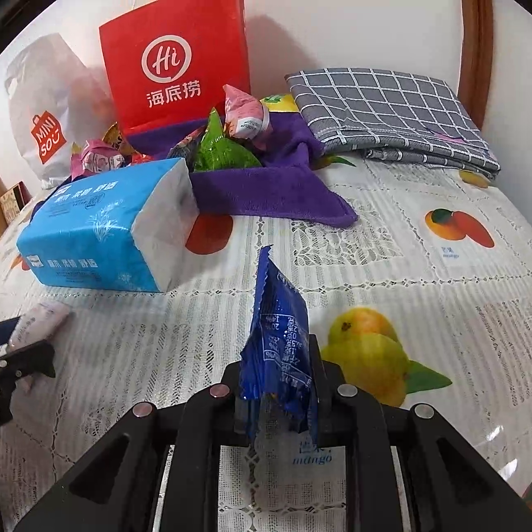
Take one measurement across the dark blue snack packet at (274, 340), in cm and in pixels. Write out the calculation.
Physical size ≈ 2.2 cm
Endpoints: (246, 342), (308, 338)
Size in pixels = sqrt((308 - 246)^2 + (342 - 338)^2) = 62 px
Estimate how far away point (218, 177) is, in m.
0.181
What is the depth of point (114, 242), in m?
0.119
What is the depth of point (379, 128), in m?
0.266
